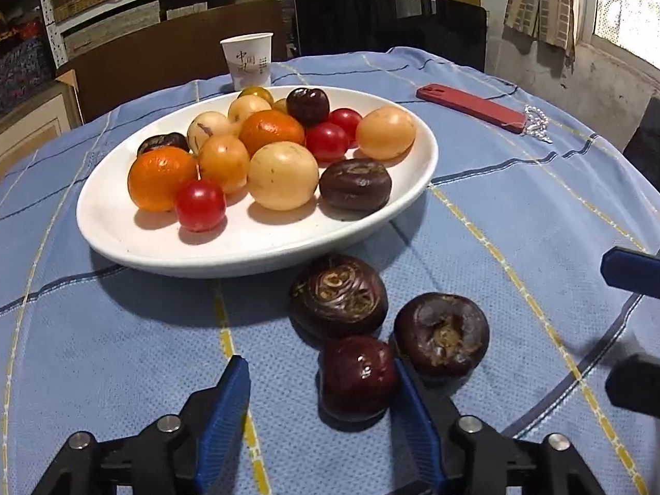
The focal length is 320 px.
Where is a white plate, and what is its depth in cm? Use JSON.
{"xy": [127, 223], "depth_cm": 18.2}
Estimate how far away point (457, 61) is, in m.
1.162
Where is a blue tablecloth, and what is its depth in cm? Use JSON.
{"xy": [504, 234], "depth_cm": 18.2}
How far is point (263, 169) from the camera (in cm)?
15.8
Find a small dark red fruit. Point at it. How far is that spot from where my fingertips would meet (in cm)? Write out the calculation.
Where the fingertips would meet: pixel (317, 367), depth: about 13.1 cm
Small dark red fruit: pixel (358, 377), depth: about 10.7 cm
Forward = object depth - fingertip depth = 10.7 - 13.1 = -2.4 cm
Right of the fingertips: about 1.4 cm
Down from the fingertips: about -0.2 cm
Total distance = sqrt(forward^2 + right^2 + down^2) = sqrt((-2.4)^2 + 1.4^2 + (-0.2)^2) = 2.8 cm
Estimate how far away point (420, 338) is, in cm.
11.9
